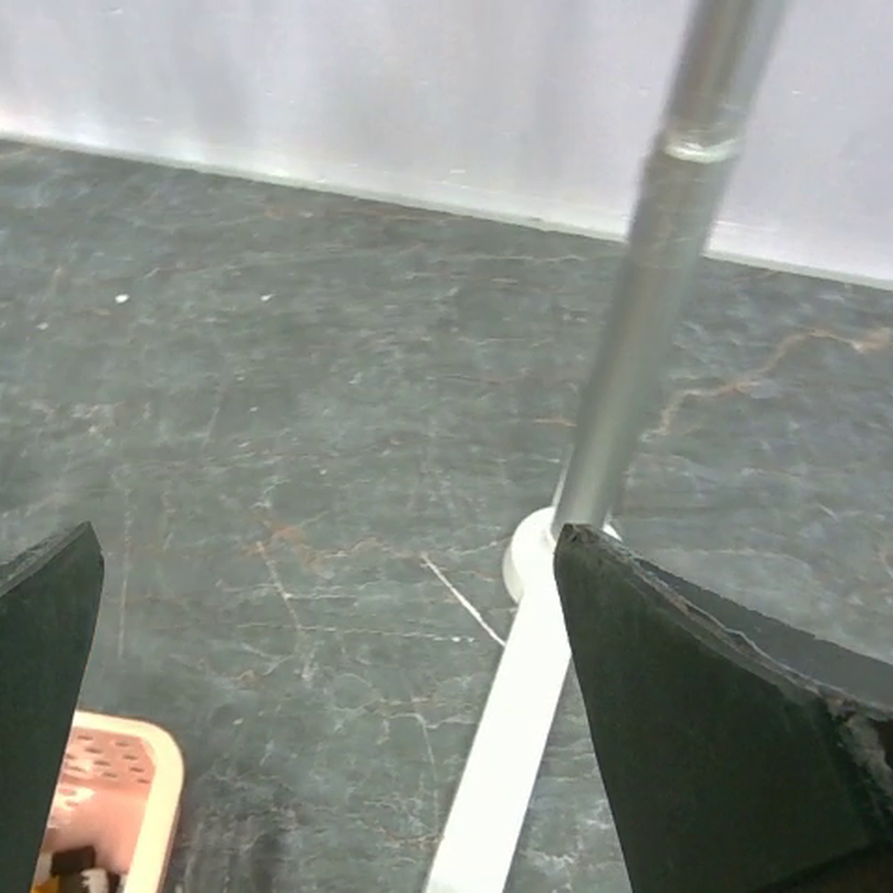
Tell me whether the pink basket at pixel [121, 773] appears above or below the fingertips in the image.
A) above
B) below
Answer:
B
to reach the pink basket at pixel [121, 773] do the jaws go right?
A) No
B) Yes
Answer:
A
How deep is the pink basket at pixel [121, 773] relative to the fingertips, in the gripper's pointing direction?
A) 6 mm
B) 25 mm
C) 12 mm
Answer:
B
